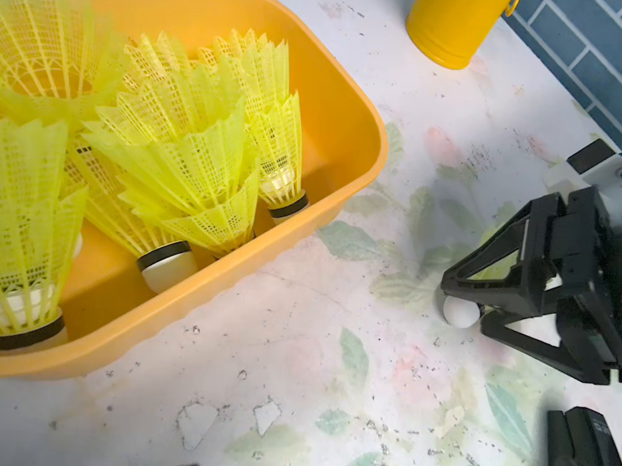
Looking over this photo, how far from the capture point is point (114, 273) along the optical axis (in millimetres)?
224

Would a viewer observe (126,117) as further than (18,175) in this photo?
Yes

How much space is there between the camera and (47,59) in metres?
0.223

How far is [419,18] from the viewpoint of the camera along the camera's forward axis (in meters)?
0.419

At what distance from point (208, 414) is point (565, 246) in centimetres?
20.3

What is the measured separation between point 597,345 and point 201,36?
0.292 metres

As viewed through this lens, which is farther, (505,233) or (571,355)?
(505,233)

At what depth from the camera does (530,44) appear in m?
0.556

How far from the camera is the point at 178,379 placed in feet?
0.679

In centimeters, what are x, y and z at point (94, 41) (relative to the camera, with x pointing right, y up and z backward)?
(-11.0, 9.3, -22.6)

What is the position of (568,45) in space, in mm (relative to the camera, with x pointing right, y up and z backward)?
(389, 264, -519)

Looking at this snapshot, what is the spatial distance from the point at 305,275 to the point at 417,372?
9.8 centimetres

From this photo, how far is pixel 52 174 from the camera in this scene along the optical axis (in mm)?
167

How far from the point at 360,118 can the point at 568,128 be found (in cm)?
37.8

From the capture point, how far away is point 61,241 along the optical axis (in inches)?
6.84

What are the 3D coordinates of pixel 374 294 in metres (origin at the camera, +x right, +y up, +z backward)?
(0.047, -0.042, -0.260)

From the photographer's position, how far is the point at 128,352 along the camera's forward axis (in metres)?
0.208

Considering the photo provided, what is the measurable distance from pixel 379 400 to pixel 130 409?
0.134 metres

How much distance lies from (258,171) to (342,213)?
10.6 centimetres

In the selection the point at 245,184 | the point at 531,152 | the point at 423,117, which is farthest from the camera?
the point at 531,152

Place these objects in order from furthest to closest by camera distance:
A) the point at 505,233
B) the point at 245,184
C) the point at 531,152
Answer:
the point at 531,152
the point at 505,233
the point at 245,184

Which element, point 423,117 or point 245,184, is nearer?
point 245,184

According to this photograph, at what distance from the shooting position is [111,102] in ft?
0.664
